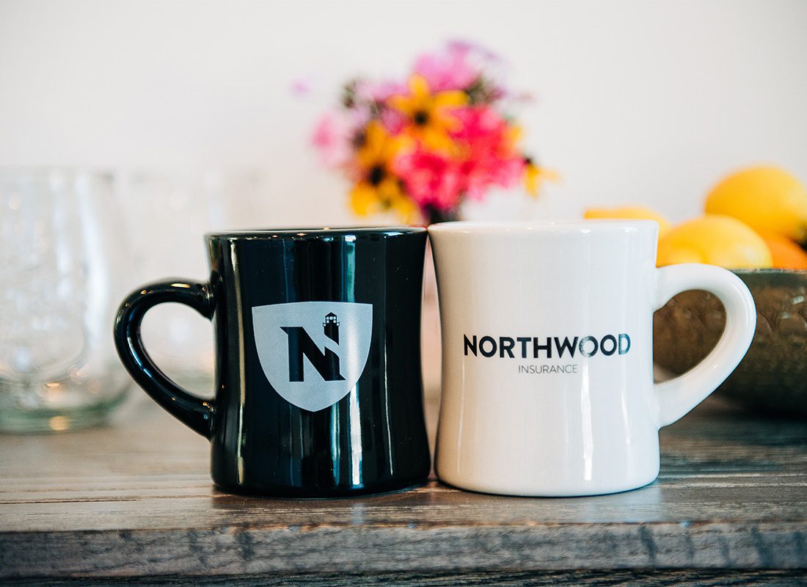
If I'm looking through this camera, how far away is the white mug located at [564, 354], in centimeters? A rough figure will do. 43 cm.
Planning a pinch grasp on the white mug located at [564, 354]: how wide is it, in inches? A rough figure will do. 5 in.
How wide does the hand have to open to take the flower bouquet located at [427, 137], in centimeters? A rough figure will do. 12 cm.
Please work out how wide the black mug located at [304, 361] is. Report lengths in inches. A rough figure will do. 5 in.
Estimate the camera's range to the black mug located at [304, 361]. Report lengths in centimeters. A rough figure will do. 43 cm.
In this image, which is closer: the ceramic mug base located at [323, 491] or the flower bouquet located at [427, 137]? The ceramic mug base.
